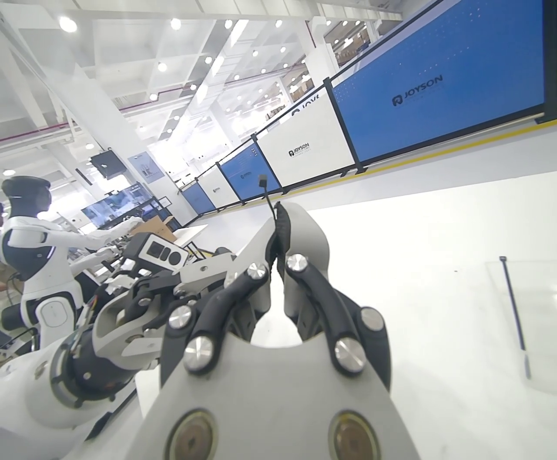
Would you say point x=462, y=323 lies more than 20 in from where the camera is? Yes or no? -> no
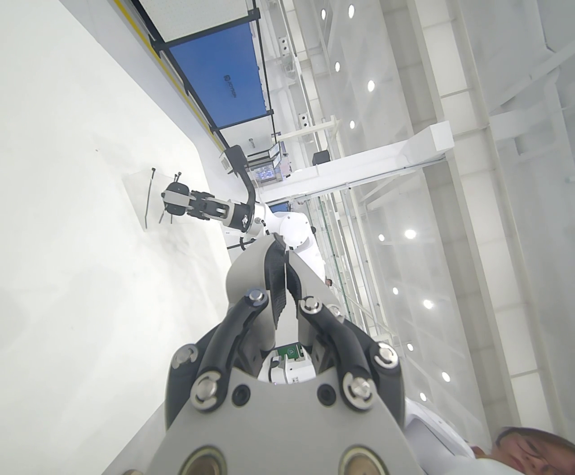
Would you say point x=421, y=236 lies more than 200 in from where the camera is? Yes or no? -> no
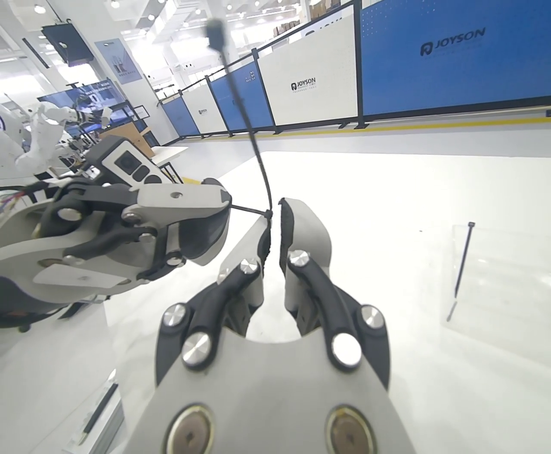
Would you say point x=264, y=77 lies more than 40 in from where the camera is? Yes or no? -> yes
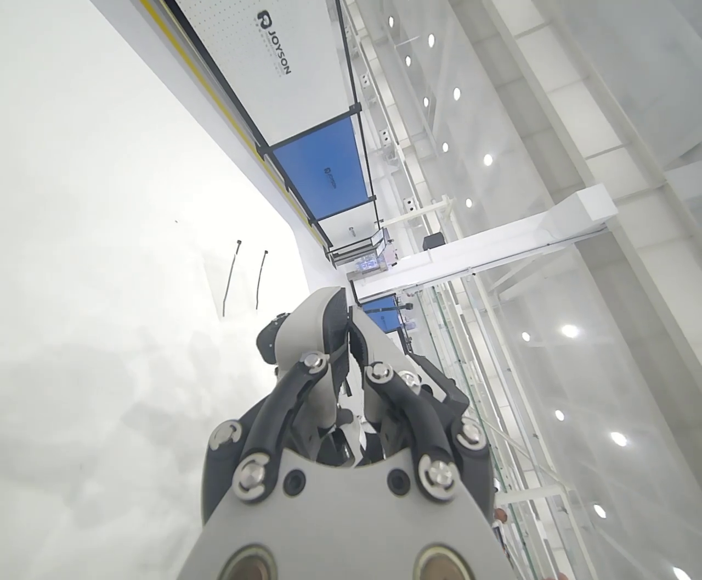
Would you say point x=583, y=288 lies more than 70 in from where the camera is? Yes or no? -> yes
